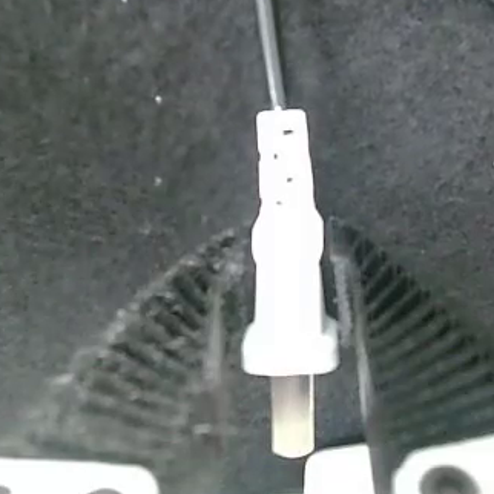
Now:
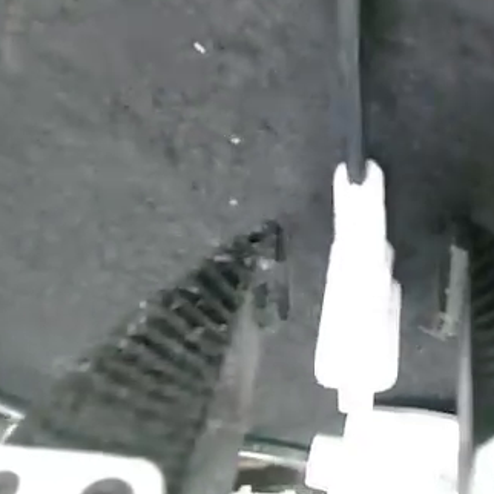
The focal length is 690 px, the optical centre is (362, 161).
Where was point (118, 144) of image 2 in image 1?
[49, 121]
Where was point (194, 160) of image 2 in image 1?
[123, 126]
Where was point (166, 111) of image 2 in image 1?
[95, 71]
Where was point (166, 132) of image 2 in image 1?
[96, 97]
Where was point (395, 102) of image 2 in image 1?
[301, 23]
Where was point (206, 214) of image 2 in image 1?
[137, 194]
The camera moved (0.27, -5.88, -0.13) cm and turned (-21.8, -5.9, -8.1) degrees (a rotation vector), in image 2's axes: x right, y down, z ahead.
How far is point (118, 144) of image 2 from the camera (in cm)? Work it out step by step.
Same point in image 1: (49, 121)
Lens distortion: small
Without the rotation = (49, 121) rotated by (21.8, 5.9, 8.1) degrees = (131, -198)
Shift in y = -198 - 144 = -342 px
Pixels from centre = -198 - 161 = -359 px
Depth = (focal length * move down - pixels from centre * move ahead) / shift = (690 * (-5.88) - (-359) * (-0.13)) / (-342) = (-4057.2 - 46.67) / (-342) = -4103.87 / (-342) = 12.0 cm
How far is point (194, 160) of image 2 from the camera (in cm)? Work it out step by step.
Same point in image 1: (123, 126)
Lens distortion: small
Without the rotation = (123, 126) rotated by (21.8, 5.9, 8.1) degrees = (207, -183)
Shift in y = -183 - 160 = -343 px
Pixels from centre = -183 - 161 = -344 px
Depth = (focal length * move down - pixels from centre * move ahead) / shift = (690 * (-5.88) - (-344) * (-0.13)) / (-343) = (-4057.2 - 44.72) / (-343) = -4101.92 / (-343) = 12.0 cm
